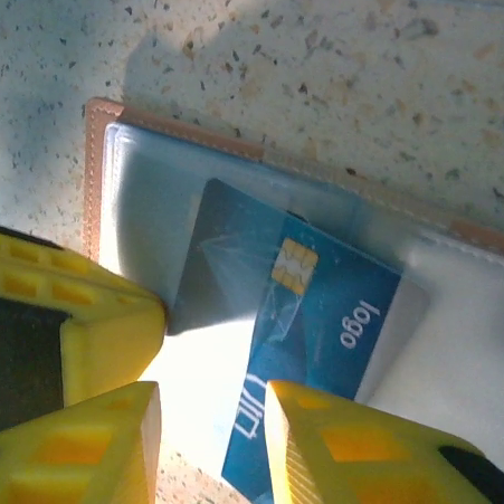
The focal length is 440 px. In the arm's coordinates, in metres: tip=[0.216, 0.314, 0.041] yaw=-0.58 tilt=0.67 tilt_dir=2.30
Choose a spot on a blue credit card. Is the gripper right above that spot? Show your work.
Blue credit card: at (315, 314)
Where the gripper would land: (272, 351)
Gap right in the picture: about 0.011 m
Gap up in the picture: about 0.014 m
Picture right, in the arm's axes = (cos(yaw), sin(yaw)) = (cos(-0.58), sin(-0.58)) = (0.836, -0.548)
Picture up, in the arm's axes = (-sin(yaw), cos(yaw)) = (0.548, 0.836)
Move = gap right * picture right + gap up * picture up = 0.011 * (0.836, -0.548) + 0.014 * (0.548, 0.836) = (0.017, 0.006) m
Target = tip + move = (0.216, 0.314) + (0.017, 0.006) = (0.233, 0.320) m
Distance to move = sqrt(0.017^2 + 0.006^2) = 0.018 m
Lined up (within 0.02 m)? 0.018 < 0.02, so yes
